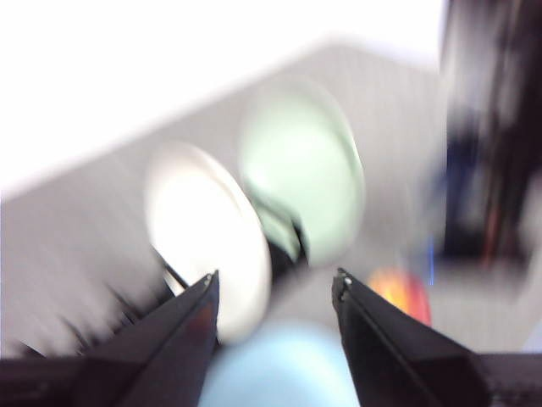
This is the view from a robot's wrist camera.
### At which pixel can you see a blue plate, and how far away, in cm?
x=279, y=369, 43.3 cm

